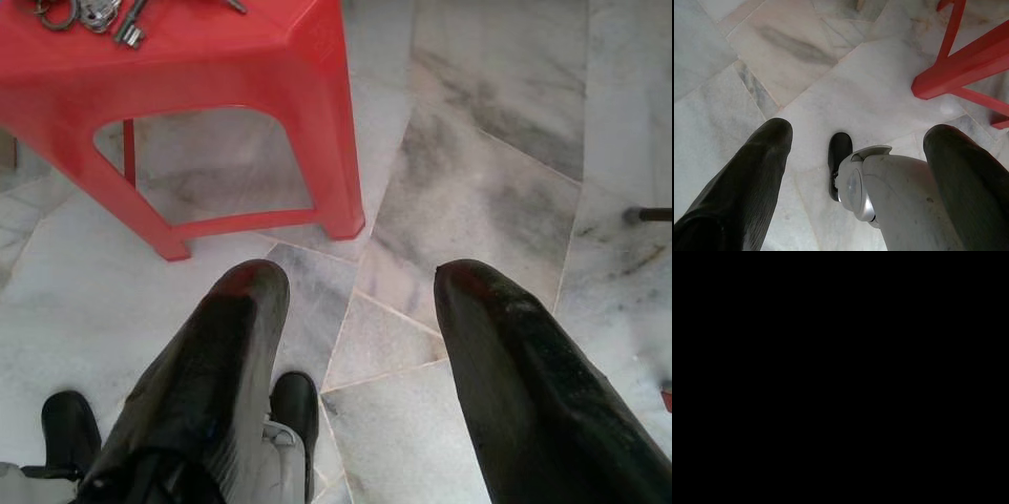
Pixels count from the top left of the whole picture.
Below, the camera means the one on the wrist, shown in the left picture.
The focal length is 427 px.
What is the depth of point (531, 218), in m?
0.698
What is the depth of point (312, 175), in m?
0.459
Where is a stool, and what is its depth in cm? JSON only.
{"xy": [222, 73], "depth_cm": 27.8}
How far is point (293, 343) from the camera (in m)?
0.654
